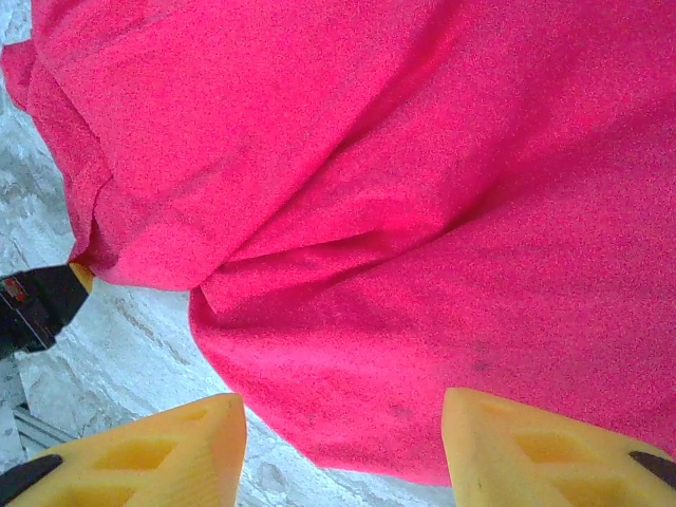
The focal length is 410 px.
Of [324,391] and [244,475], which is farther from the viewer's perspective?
[244,475]

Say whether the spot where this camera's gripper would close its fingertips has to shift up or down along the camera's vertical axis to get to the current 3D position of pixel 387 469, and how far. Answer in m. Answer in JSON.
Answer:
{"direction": "down", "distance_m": 0.086}

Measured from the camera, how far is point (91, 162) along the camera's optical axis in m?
0.34

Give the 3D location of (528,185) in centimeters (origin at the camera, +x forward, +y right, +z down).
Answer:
(18.5, 8.5, -3.1)

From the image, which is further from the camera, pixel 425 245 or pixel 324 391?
pixel 324 391

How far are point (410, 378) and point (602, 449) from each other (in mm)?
145

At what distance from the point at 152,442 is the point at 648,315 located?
0.601 feet

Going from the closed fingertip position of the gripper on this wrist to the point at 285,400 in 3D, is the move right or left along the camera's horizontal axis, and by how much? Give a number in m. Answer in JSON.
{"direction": "left", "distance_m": 0.032}

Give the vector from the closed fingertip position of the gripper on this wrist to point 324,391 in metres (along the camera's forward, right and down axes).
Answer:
(0.135, -0.009, 0.041)

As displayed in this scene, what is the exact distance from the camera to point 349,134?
0.22 meters

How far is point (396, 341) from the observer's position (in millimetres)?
202

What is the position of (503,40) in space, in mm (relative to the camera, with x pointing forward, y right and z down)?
(183, 73, -95)

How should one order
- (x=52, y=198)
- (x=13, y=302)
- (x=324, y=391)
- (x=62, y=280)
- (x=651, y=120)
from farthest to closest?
(x=52, y=198) > (x=62, y=280) > (x=13, y=302) > (x=324, y=391) > (x=651, y=120)

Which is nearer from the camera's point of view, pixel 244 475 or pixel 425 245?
pixel 425 245

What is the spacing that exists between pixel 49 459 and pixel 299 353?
0.537 ft

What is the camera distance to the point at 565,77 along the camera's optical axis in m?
0.18

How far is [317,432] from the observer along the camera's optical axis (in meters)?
0.24

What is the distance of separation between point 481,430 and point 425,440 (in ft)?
0.53

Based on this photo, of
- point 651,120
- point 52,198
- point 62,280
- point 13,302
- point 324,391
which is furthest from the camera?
point 52,198

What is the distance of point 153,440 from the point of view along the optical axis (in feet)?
0.23

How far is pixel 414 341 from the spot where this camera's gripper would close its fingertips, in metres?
0.11

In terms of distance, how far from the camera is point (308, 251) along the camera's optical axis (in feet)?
0.79

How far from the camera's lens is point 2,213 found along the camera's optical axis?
0.53m

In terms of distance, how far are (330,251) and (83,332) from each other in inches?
15.58

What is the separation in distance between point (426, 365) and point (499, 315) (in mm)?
43

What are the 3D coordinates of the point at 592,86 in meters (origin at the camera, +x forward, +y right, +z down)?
(0.173, 0.107, -0.071)

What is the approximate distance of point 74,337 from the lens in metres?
0.50
